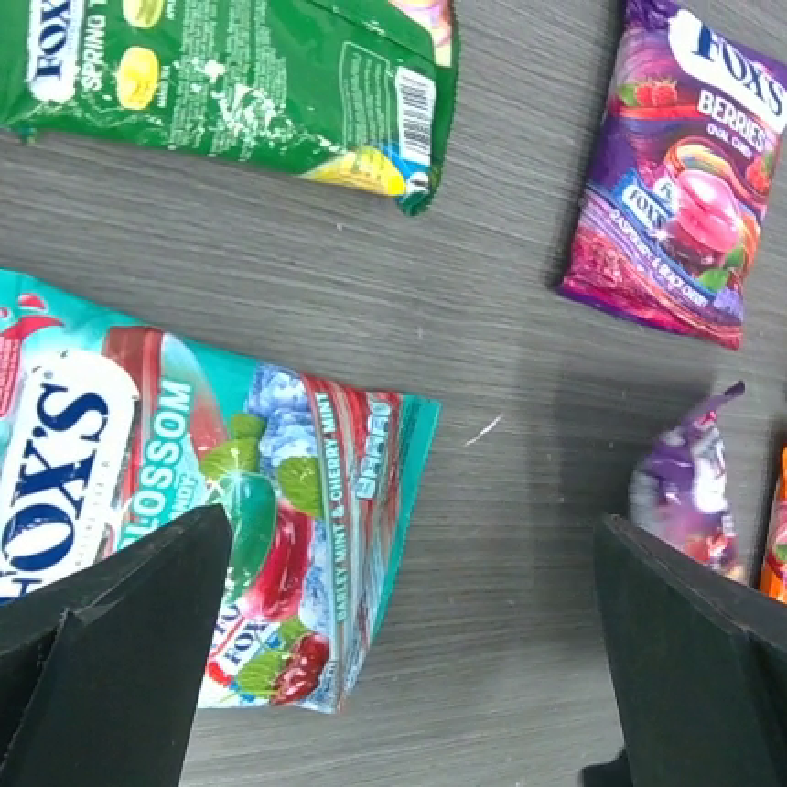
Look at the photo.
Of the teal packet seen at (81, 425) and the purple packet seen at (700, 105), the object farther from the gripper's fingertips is the purple packet.
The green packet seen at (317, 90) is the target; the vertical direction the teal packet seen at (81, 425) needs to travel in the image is up.
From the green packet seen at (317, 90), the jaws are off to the right as seen in the photo.
